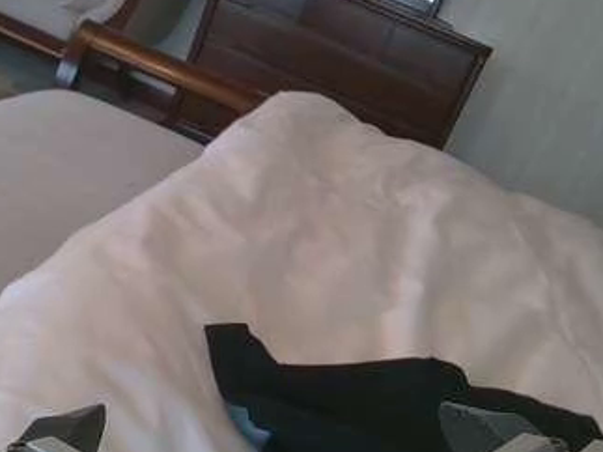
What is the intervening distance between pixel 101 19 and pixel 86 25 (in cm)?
128.4

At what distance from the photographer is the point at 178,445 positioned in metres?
0.366

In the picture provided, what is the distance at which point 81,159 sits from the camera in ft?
4.074

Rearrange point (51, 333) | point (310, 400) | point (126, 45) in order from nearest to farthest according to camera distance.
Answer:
point (51, 333) < point (310, 400) < point (126, 45)

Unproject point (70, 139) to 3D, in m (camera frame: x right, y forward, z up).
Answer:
(-0.420, 1.312, 0.158)

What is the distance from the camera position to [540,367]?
71.1 cm

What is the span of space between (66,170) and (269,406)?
0.843 metres

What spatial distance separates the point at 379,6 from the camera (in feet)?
9.904

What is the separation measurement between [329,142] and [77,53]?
704 millimetres

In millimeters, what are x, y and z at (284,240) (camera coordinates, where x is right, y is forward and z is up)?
(-17, 729, -14)

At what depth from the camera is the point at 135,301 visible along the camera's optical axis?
1.469 feet

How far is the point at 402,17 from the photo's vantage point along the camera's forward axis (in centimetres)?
302.2

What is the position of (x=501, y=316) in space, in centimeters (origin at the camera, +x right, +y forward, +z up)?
(20.8, 79.3, -9.6)

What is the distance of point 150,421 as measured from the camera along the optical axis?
0.363m

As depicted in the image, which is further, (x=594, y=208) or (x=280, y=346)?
(x=594, y=208)

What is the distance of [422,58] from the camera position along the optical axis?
305.7 cm

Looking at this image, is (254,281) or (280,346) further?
(254,281)

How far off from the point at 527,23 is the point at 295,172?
110.91 inches

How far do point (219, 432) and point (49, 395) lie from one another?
10.6 centimetres

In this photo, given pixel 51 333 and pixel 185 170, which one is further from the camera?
pixel 185 170

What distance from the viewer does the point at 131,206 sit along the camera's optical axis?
0.639 meters

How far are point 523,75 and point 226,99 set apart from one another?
2.201m

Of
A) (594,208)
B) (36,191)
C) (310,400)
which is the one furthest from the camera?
(594,208)
